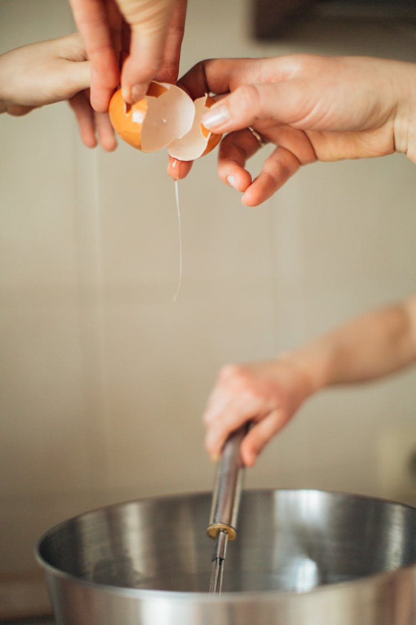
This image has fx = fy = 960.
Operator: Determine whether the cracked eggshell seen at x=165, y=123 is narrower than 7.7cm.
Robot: Yes
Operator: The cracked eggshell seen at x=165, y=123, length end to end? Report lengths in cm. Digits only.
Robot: 6.1
